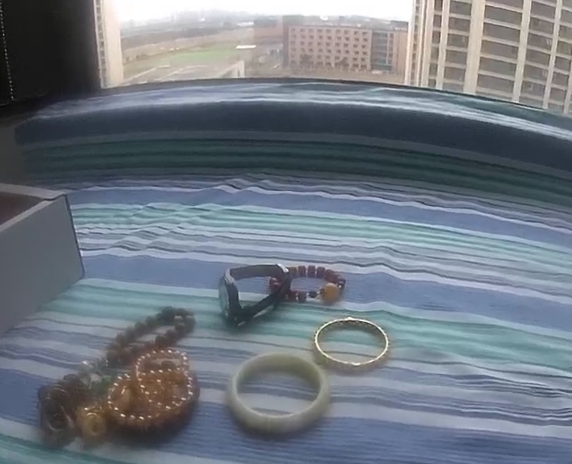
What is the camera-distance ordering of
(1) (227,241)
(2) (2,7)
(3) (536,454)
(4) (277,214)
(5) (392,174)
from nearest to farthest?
(3) (536,454), (1) (227,241), (4) (277,214), (5) (392,174), (2) (2,7)

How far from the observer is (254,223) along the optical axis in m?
0.623

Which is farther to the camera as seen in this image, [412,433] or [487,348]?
[487,348]

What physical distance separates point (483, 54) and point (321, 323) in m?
0.681

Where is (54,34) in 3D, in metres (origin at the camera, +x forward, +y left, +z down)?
(0.879, 0.467, -0.441)

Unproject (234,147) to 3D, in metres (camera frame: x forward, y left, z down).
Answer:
(0.793, 0.084, -0.142)

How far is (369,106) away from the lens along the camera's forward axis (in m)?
0.747

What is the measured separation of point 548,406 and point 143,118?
72.6 centimetres

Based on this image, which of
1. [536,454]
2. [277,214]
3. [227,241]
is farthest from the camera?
[277,214]

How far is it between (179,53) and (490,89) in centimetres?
59.4

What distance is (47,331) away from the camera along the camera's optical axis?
42.5 cm

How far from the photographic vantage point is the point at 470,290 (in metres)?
0.486

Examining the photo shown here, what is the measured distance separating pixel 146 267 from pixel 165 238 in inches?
2.79

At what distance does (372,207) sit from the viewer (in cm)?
67.2

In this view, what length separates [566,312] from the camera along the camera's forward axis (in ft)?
1.481

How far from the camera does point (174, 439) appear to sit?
311mm

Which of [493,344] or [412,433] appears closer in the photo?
[412,433]

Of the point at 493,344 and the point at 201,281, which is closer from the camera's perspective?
the point at 493,344

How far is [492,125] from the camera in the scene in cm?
72.1

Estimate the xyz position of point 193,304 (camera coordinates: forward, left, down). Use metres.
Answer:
(0.460, 0.089, 0.068)

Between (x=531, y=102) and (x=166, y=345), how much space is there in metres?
0.817

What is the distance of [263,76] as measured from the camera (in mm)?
919

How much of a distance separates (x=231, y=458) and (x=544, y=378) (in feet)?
0.890
